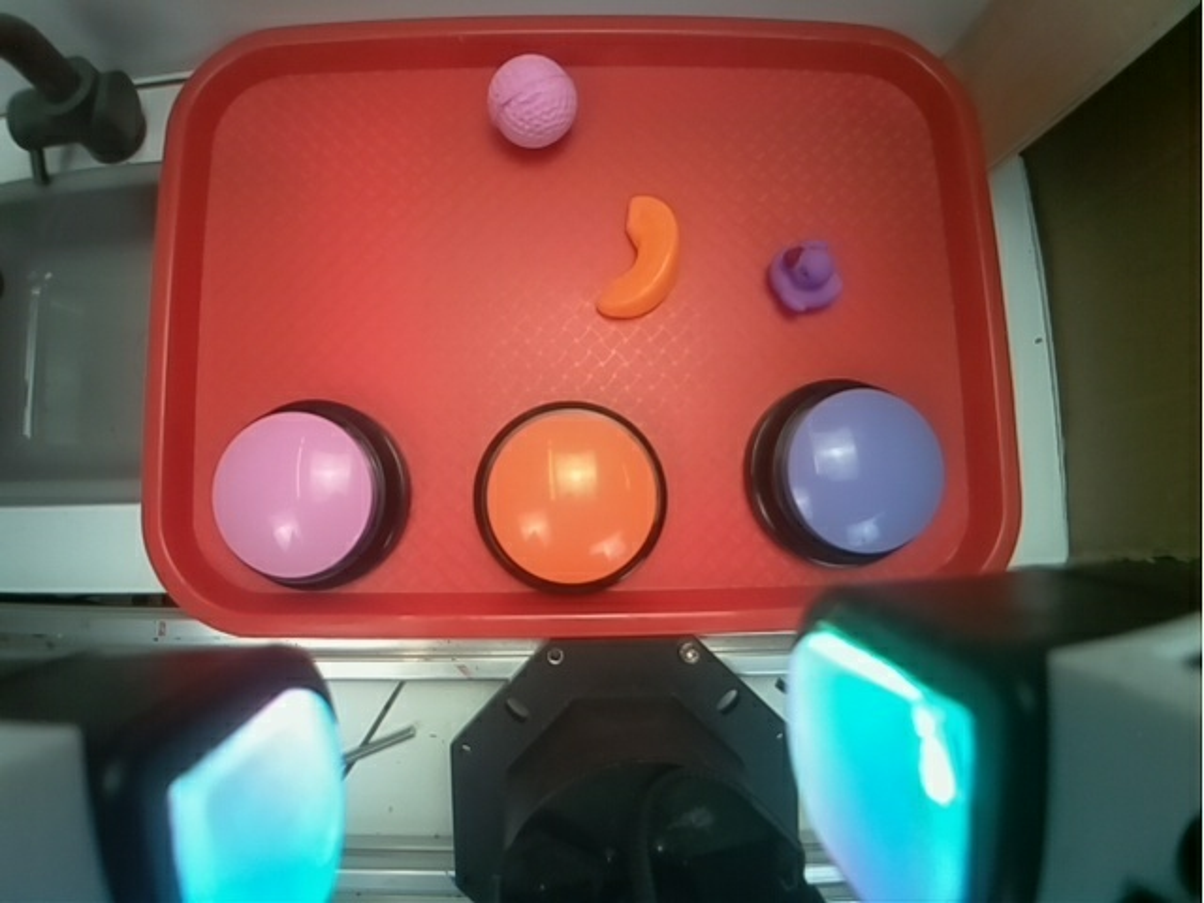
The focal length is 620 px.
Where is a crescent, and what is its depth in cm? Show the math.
Location: (644, 260)
Opposite edges: (626, 318), (664, 203)
Span in the image = √((664 - 626)² + (318 - 203)²) = 121 px
Physical span ≈ 5.9 cm
Depth = focal length · physical span / span in the image = 620 · 5.9 / 121 = 30.2 cm
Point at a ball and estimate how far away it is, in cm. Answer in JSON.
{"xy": [531, 98], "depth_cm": 28.1}
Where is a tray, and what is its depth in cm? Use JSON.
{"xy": [379, 247], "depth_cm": 30.1}
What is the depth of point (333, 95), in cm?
30.7
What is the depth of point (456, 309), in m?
0.299
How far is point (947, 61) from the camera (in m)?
0.310
